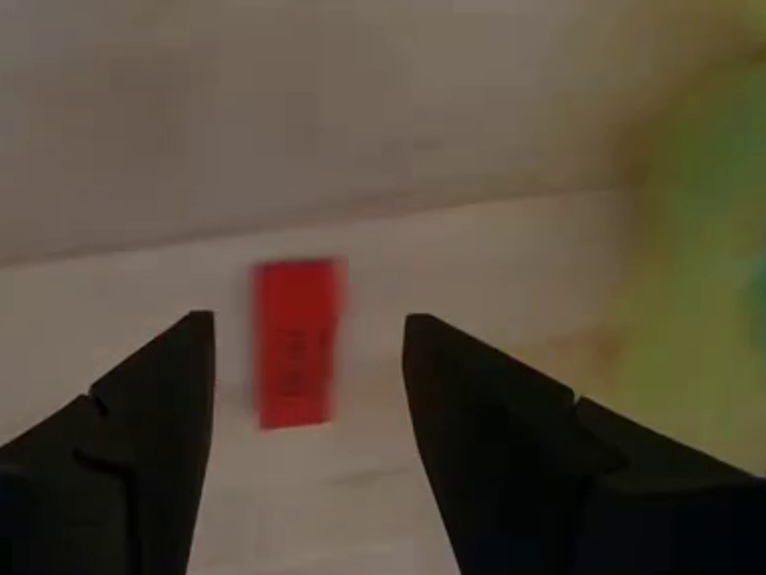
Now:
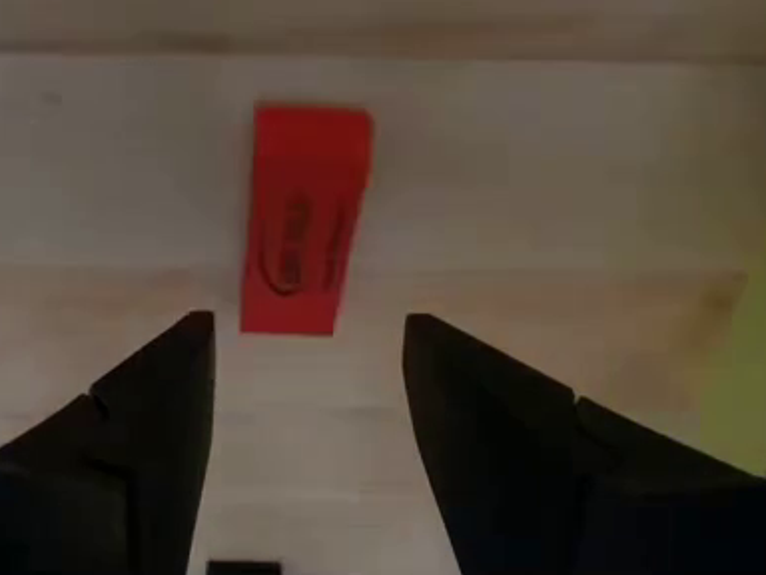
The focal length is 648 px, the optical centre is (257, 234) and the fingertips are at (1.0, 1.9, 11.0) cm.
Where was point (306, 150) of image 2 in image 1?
[292, 293]
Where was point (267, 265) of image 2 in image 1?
[274, 376]
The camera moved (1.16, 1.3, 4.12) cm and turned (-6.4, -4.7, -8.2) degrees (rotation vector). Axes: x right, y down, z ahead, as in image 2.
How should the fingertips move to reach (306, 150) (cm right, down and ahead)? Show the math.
Same point in image 1: (292, 293)
Lens distortion: small
With the camera's turn undone = (292, 293) rotated by (6.4, 4.7, 8.2) degrees = (342, 229)
Disparity in y = 229 − 150 = 79 px
Pixels from centre = 229 − 234 = -5 px
Depth = (focal length × move down − pixels from centre × move ahead) ÷ disparity = (648 × 1.3 − (-5) × 4.12) ÷ 79 = (842.4 − (-20.6)) ÷ 79 = 863 ÷ 79 = 10.9 cm
Right of the camera = (x − centre x) × depth ÷ focal length = (306 − 257) × 10.9 ÷ 648 = 0.8 cm
Down from the camera = (y − centre y) × depth ÷ focal length = (150 − 234) × 10.9 ÷ 648 = -1.4 cm
Offset = (right, down, depth) − fingertips = (0.8, -1.4, 10.9) − (1.0, 1.9, 11.0) = (-0.2, -3.3, -0.1) cm
Between the fingers? no
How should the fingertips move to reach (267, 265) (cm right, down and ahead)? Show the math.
Same point in image 1: (274, 376)
Lens distortion: small
With the camera's turn undone = (274, 376) rotated by (6.4, 4.7, 8.2) degrees = (311, 307)
Disparity in x = 311 − 267 = 44 px
Pixels from centre = 311 − 257 = 54 px
Depth = (focal length × move right − pixels from centre × move ahead) ÷ disparity = (648 × 1.16 − 54 × 4.12) ÷ 44 = (751.68 − 222.48) ÷ 44 = 529.2 ÷ 44 = 12.0 cm
Right of the camera = (x − centre x) × depth ÷ focal length = (267 − 257) × 12.0 ÷ 648 = 0.2 cm
Down from the camera = (y − centre y) × depth ÷ focal length = (265 − 234) × 12.0 ÷ 648 = 0.6 cm
Offset = (right, down, depth) − fingertips = (0.2, 0.6, 12.0) − (1.0, 1.9, 11.0) = (-0.8, -1.3, 1.0) cm
Between the fingers? maybe
